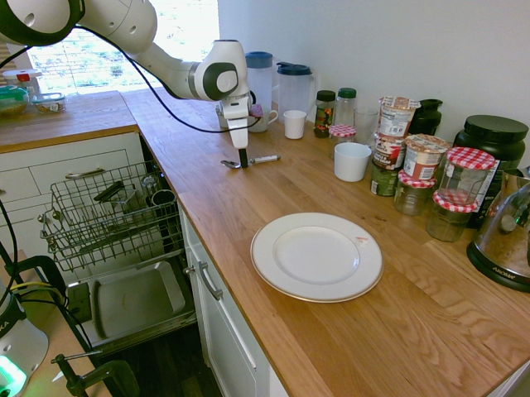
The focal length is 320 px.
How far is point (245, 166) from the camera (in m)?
0.947
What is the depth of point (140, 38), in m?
0.556
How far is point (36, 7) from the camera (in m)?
0.380
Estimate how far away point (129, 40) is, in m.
0.550
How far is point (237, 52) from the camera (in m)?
0.770
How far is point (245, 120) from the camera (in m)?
0.810
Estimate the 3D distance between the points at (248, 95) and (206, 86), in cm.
14.7
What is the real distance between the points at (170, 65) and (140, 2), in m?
0.228
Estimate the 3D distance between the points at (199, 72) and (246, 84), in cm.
14.8
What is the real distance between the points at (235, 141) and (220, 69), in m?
0.177
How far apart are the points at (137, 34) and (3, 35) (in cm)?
19.3
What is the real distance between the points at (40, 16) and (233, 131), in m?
0.470
